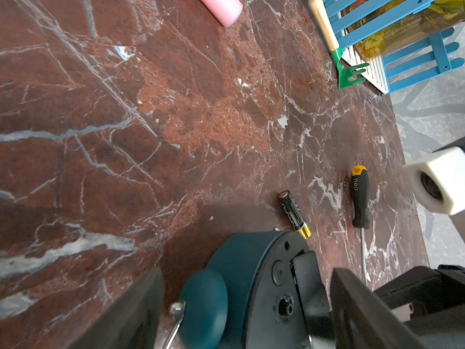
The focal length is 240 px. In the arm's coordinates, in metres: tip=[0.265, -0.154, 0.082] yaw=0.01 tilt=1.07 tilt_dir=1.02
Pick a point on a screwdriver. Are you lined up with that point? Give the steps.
Screwdriver: pixel (360, 173)
Going straight down, the gripper lands at: (162, 270)
Error right in the image ≈ 0.286 m
Error up in the image ≈ 0.108 m
Image right, in the arm's axes = (cos(yaw), sin(yaw)) = (cos(0.01), sin(0.01)) = (1.000, 0.010)
Image up, in the arm's axes = (-sin(yaw), cos(yaw)) = (-0.010, 1.000)
Move = error right × image right + error up × image up = 0.286 × (1.000, 0.010) + 0.108 × (-0.010, 1.000) = (0.285, 0.111) m
Target = tip + move = (0.265, -0.154) + (0.285, 0.111) = (0.550, -0.043) m
Length of the move = √(0.285² + 0.111²) = 0.306 m
Lined up (within 0.02 m)? 0.306 ≥ 0.02, so no
